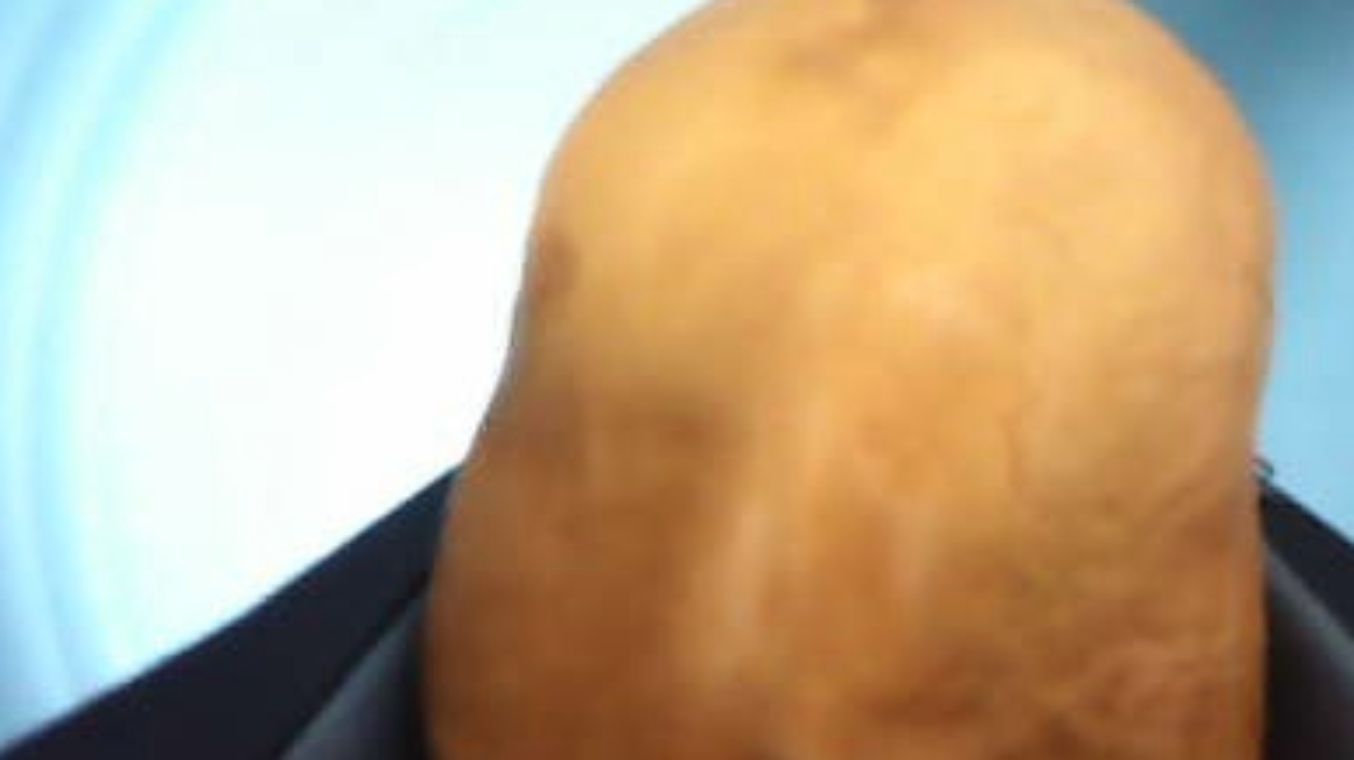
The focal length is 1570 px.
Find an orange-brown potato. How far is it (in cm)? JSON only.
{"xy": [851, 555], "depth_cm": 7.9}
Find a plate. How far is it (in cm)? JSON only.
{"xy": [208, 19], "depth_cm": 16.5}
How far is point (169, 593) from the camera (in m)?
0.17
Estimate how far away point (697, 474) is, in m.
0.08
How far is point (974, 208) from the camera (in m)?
0.09
